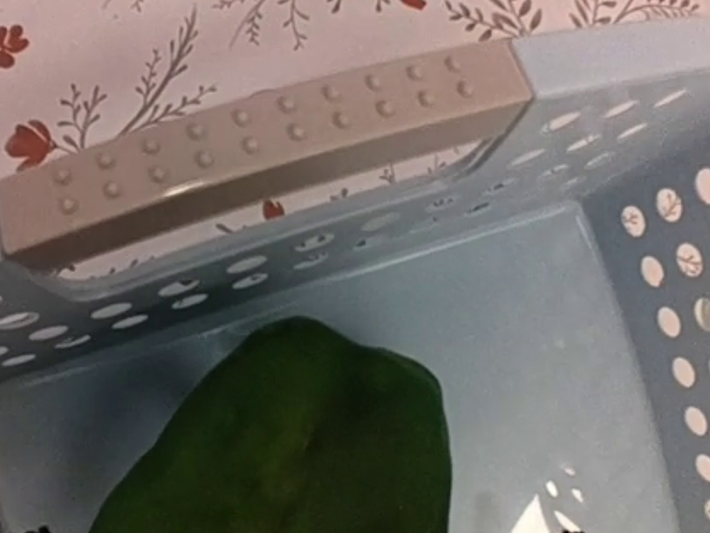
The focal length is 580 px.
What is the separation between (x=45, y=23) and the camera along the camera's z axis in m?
0.160

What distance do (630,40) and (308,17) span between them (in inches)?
4.43

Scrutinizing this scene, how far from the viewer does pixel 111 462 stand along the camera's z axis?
0.138m

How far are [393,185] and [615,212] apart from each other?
0.263 ft

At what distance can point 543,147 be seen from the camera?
4.32 inches

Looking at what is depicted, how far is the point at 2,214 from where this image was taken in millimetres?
68

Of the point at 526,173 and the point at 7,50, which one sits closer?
the point at 526,173

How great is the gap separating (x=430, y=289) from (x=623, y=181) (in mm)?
62

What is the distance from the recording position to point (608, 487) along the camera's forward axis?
158 mm

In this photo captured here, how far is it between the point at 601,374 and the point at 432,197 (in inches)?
3.47

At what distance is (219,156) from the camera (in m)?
0.074

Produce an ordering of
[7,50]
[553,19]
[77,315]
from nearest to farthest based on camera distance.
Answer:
[77,315]
[7,50]
[553,19]

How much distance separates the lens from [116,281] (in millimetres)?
99

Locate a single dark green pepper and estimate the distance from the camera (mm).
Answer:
[265, 508], 86 mm

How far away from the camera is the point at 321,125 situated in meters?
0.077

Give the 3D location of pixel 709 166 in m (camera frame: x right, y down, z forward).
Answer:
(0.083, -0.023, 0.119)

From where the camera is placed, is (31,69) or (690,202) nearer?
(690,202)

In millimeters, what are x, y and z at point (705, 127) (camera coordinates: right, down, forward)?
(80, -31, 114)
